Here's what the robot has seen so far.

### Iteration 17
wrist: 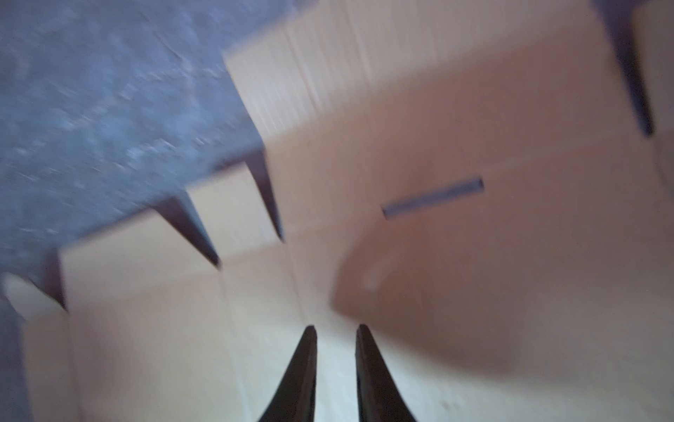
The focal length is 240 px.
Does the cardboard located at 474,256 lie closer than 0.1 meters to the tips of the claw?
yes

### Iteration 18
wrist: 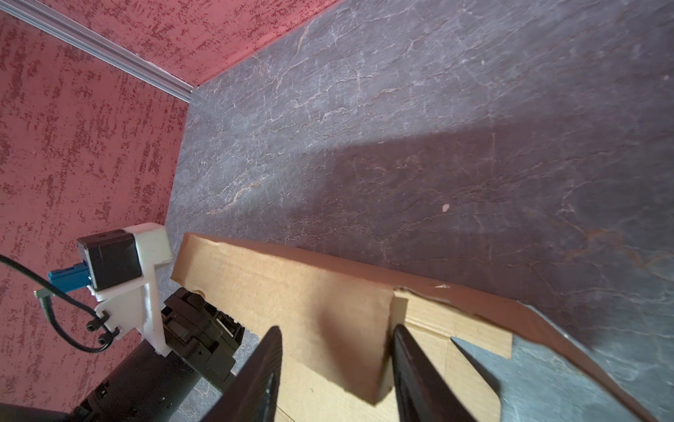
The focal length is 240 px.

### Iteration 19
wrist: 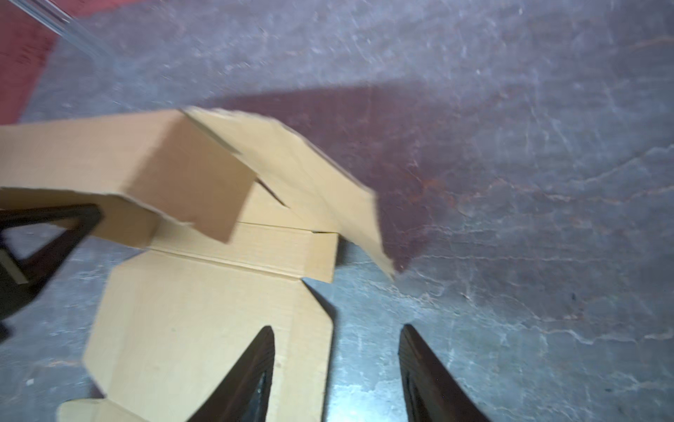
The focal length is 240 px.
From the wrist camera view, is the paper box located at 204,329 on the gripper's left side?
yes

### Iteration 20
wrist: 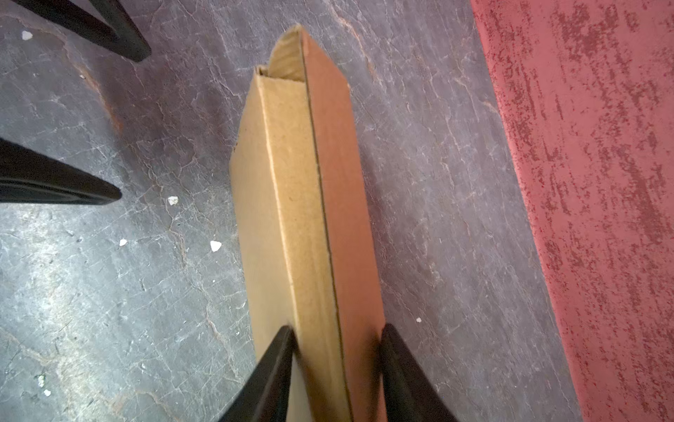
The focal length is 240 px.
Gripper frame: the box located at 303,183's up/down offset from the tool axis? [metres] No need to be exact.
0.06 meters up
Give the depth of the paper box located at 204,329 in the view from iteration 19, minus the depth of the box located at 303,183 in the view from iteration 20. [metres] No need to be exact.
0.14 meters
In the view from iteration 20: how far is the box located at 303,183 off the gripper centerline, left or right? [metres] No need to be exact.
0.01 meters to the left
